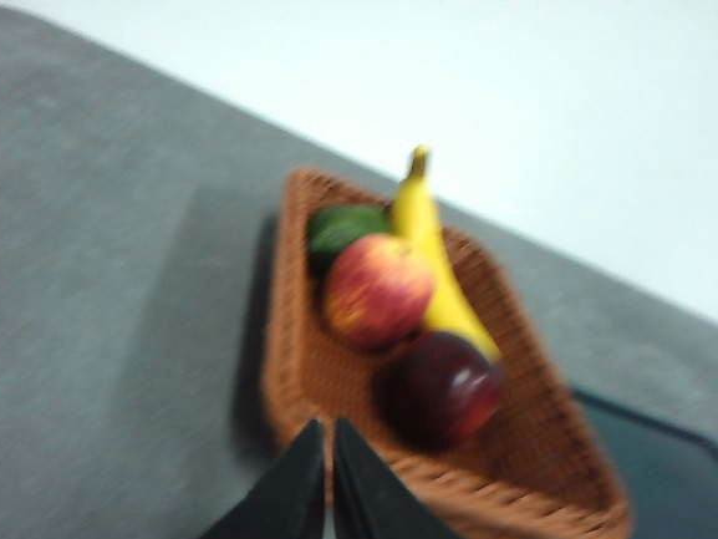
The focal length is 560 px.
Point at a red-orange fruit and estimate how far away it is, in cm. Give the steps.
Location: (376, 290)
Edge pixels: (333, 333), (413, 258)
Span in pixels = √((413 - 333)² + (333 - 258)²) = 110 px
Physical span ≈ 7.0 cm
Distance from the camera = focal length · physical span / span in pixels = 560 · 7.0 / 110 = 35.6 cm
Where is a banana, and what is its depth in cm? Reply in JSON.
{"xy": [434, 249], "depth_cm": 42.4}
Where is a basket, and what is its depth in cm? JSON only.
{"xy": [296, 375], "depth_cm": 24.0}
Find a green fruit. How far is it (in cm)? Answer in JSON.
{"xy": [344, 229], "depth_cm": 40.0}
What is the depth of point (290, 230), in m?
0.349
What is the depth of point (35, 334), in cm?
27.7
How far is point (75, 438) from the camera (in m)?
0.242
